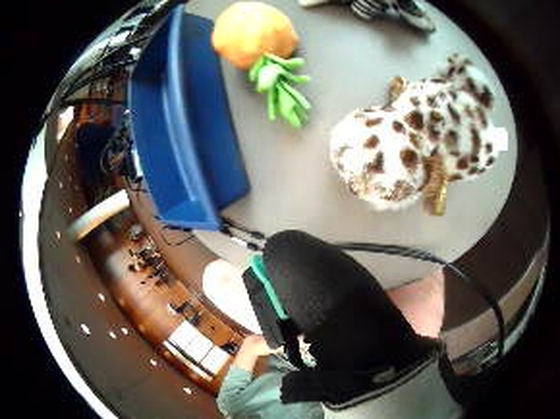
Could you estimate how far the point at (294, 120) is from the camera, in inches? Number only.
5.4
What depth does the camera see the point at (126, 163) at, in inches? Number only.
10.8
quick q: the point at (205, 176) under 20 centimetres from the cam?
Yes.
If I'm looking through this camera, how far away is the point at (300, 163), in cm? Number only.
18.2
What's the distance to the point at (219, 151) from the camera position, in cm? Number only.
16.6
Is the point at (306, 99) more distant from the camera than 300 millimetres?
No.
